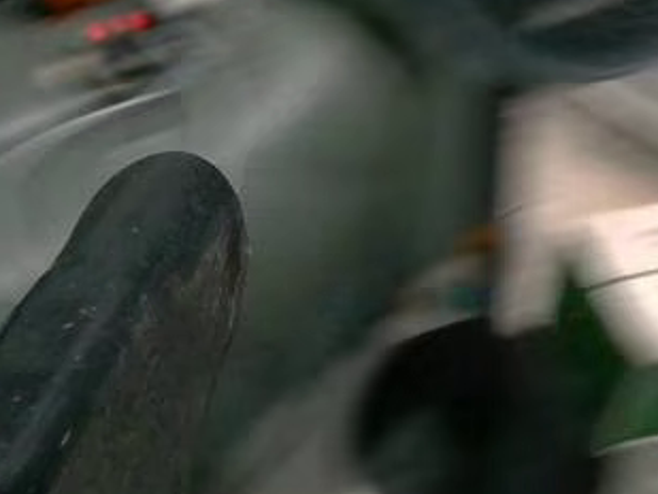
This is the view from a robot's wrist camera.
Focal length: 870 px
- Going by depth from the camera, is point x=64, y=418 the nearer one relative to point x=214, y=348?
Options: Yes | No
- Yes
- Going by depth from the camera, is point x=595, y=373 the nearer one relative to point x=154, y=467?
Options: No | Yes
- No
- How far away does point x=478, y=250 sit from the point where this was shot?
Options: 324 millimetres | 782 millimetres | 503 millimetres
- 782 millimetres
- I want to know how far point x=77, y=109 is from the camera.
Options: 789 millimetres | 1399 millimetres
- 789 millimetres
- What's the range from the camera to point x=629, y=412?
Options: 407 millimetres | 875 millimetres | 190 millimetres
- 875 millimetres
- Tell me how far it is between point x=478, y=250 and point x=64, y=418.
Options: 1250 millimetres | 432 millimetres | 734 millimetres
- 734 millimetres
